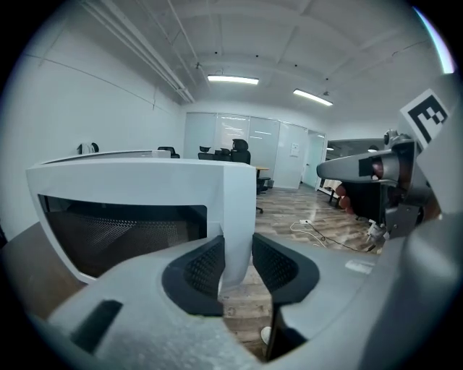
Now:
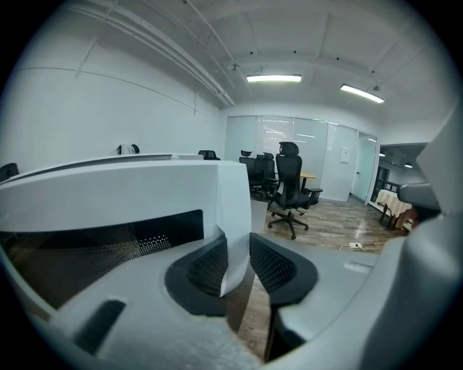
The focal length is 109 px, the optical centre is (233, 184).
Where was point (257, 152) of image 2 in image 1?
[215, 147]
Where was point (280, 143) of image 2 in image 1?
[233, 140]
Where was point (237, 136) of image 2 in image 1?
[196, 133]
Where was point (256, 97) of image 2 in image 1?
[216, 95]
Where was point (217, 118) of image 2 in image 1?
[176, 113]
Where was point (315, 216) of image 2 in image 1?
[269, 202]
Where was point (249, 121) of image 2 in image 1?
[208, 118]
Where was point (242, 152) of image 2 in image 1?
[201, 147]
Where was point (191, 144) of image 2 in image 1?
[149, 140]
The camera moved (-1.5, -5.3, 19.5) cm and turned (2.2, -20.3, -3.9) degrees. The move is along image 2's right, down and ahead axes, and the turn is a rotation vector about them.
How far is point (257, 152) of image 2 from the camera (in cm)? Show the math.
Match in image 1: (215, 147)
Lens distortion: small
Corrected for the turn = (215, 147) rotated by (-2.2, 20.3, 3.9) degrees = (256, 152)
Parallax in x = 256 - 257 = -1 px, too small to triangulate
Estimated depth ~ 332.3 cm
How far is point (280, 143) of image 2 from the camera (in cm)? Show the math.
Match in image 1: (233, 140)
Lens distortion: small
Corrected for the turn = (233, 140) rotated by (-2.2, 20.3, 3.9) degrees = (276, 143)
Parallax in x = 276 - 280 = -4 px, too small to triangulate
Estimated depth ~ 131.5 cm
